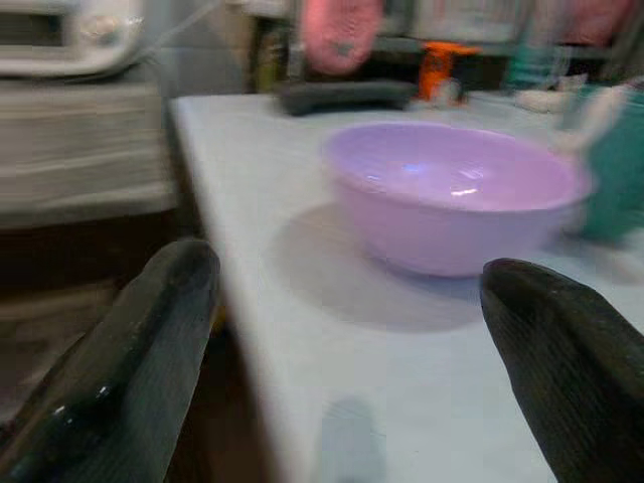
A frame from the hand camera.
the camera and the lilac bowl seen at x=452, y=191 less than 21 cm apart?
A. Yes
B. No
B
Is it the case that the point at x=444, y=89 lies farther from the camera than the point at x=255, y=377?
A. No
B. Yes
B
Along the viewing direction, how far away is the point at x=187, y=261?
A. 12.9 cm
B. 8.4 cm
B
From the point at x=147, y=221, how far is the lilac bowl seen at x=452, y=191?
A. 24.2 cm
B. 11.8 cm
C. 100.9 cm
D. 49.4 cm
A
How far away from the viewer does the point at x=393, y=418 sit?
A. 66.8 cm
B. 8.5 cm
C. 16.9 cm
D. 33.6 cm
C
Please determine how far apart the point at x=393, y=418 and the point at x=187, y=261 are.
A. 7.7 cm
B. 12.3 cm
B
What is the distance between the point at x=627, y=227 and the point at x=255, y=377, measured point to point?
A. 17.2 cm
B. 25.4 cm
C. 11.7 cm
B
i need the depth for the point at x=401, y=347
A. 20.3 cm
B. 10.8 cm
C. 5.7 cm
A
